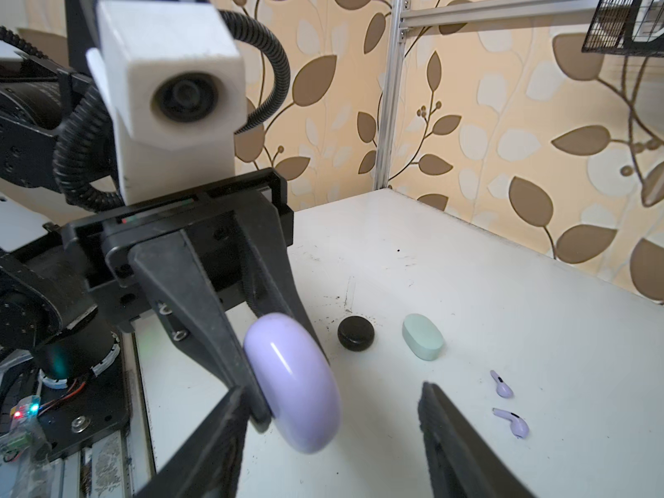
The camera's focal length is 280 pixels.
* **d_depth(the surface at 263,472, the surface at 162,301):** 142 mm
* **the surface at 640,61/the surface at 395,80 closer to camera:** The surface at 640,61
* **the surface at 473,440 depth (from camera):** 70 mm
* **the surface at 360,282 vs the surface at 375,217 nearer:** The surface at 360,282
